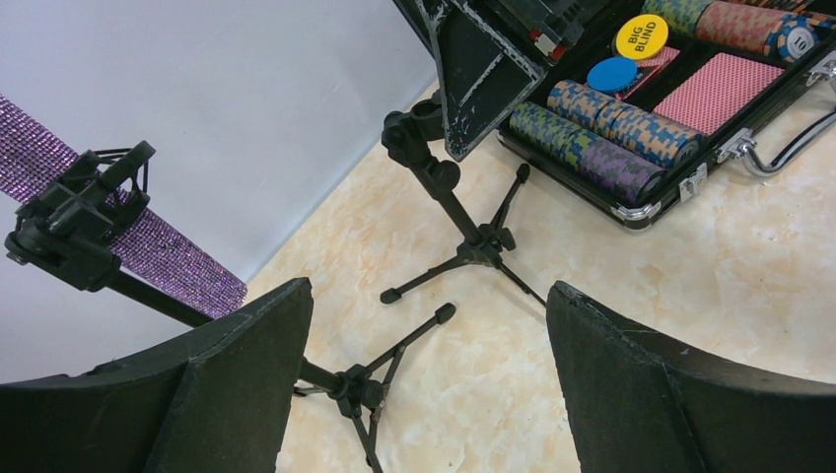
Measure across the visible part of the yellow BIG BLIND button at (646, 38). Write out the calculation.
Real size ≈ 4.9 cm
Endpoints: (620, 29), (664, 44)
Size in the image = √((664 − 620)² + (44 − 29)²) = 46 px
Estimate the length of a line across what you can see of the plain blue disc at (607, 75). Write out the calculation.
Real size ≈ 4.9 cm
Endpoints: (588, 75), (637, 75)
Size in the image = 637 − 588 = 49 px
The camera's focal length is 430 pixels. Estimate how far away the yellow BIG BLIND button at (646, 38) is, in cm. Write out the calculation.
Distance = focal length × real size / size in the image = 430 × 4.9 / 46 = 45.8 cm
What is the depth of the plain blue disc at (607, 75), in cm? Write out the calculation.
Distance = focal length × real size / size in the image = 430 × 4.9 / 49 = 43.0 cm
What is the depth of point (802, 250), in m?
0.308
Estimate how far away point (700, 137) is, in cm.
35.4
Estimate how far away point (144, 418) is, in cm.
6.3
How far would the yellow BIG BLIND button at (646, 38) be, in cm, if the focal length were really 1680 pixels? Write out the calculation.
Distance = focal length × real size / size in the image = 1680 × 4.9 / 46 = 179.0 cm
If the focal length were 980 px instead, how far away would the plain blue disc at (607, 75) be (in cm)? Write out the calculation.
Distance = focal length × real size / size in the image = 980 × 4.9 / 49 = 98.0 cm
